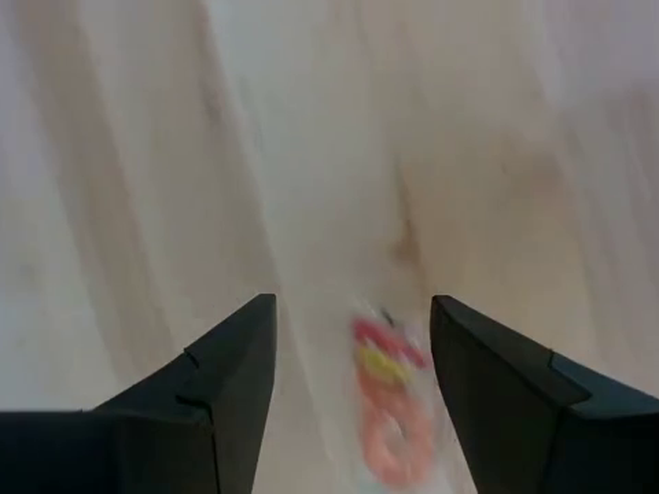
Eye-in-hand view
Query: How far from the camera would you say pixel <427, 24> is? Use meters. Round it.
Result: About 0.13 meters.
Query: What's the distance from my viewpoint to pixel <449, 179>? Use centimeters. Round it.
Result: About 13 centimeters.
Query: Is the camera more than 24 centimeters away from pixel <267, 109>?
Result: No.
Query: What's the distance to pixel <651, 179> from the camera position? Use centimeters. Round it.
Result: About 12 centimeters.
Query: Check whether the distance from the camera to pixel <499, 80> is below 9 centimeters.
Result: No.
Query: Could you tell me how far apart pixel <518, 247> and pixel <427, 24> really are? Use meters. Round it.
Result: About 0.07 meters.
